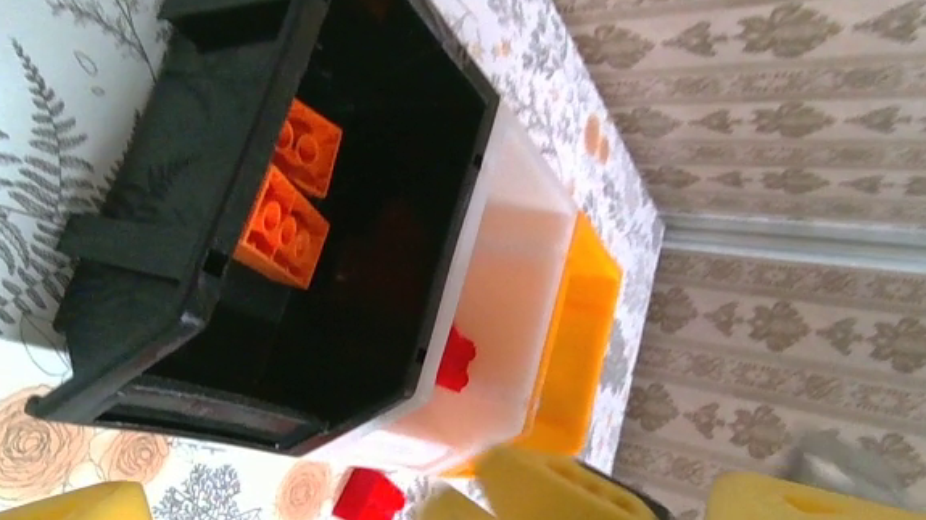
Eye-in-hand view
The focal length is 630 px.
With the white bin seen at x=524, y=260 as the goal, is the required motion of the black bin seen at x=139, y=234 to the left or to the right in the image?
Answer: right
Do the jaws appear to the left of the yellow-orange bin seen at x=580, y=326?
Answer: yes
Thinking about the white bin seen at x=524, y=260, would the black bin seen at x=139, y=234 need to go farther away from the camera or closer to the camera to end up in the same spot?
Answer: farther
